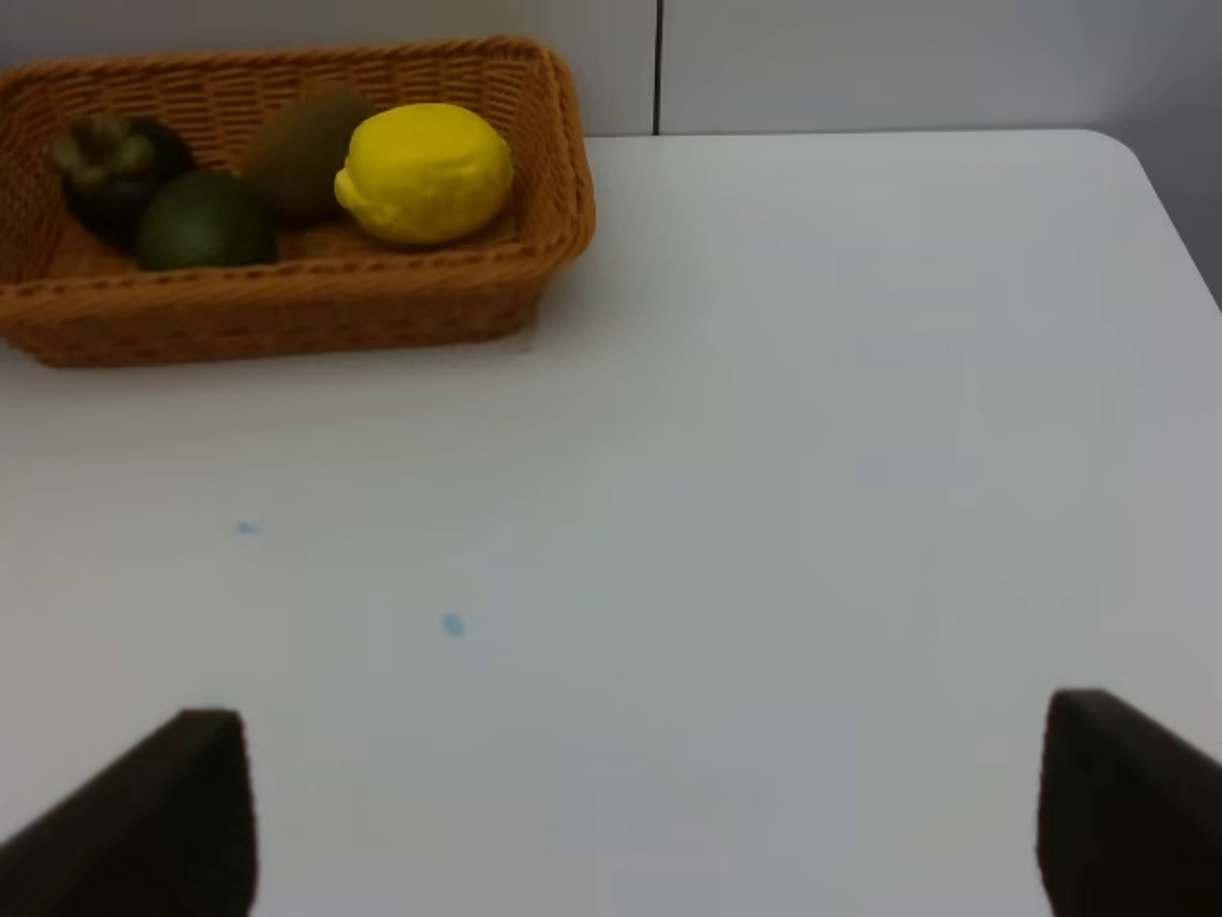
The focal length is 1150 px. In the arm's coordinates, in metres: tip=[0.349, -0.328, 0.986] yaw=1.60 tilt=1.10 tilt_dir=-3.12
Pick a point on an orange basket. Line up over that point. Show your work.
Orange basket: pixel (79, 306)
Where the gripper would land: below the picture
Error right in the picture ≈ -0.212 m
Error up in the picture ≈ 0.298 m
Picture right, in the arm's axes = (cos(yaw), sin(yaw)) = (cos(1.60), sin(1.60)) = (-0.029, 1.000)
Picture up, in the arm's axes = (-sin(yaw), cos(yaw)) = (-1.000, -0.029)
Move = error right × picture right + error up × picture up = -0.212 × (-0.029, 1.000) + 0.298 × (-1.000, -0.029) = (-0.292, -0.221) m
Goal = tip + move = (0.349, -0.328) + (-0.292, -0.221) = (0.057, -0.549) m
Length of the move = √((-0.292)² + (-0.221)²) = 0.366 m
Already lined up (within 0.02 m)? 0.366 ≥ 0.02, so no
